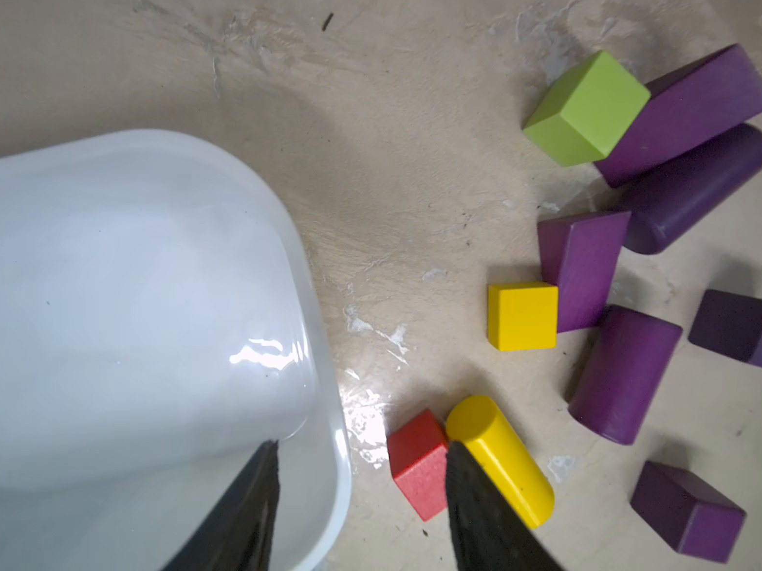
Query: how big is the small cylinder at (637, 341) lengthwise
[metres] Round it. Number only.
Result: 0.06
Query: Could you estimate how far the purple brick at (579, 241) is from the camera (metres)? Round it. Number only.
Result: 0.15
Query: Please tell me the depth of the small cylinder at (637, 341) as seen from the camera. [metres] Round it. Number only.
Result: 0.16
